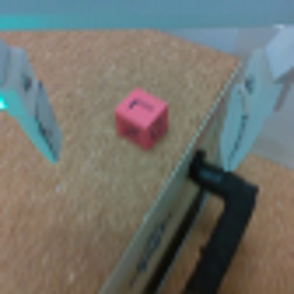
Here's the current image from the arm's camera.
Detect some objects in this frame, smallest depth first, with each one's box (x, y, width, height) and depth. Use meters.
1. pink cube: [116, 88, 52, 62]; 0.315 m
2. black handle: [186, 150, 73, 144]; 0.384 m

